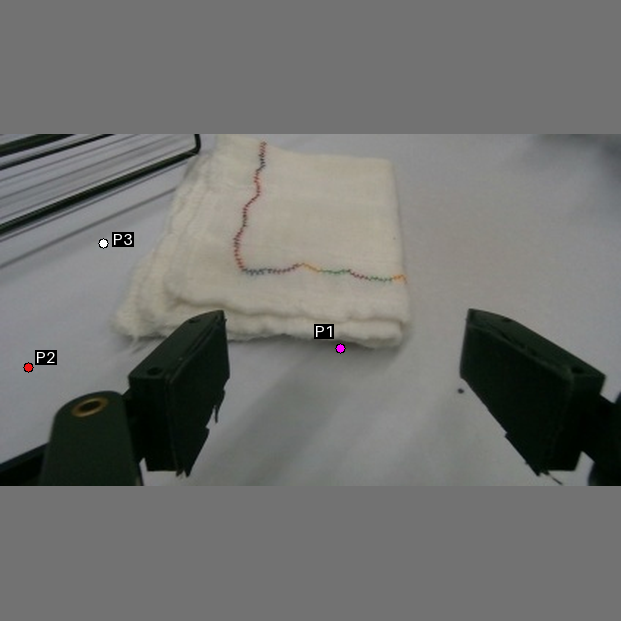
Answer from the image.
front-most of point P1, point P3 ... point P1
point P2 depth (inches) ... 5.5
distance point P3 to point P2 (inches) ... 3.1
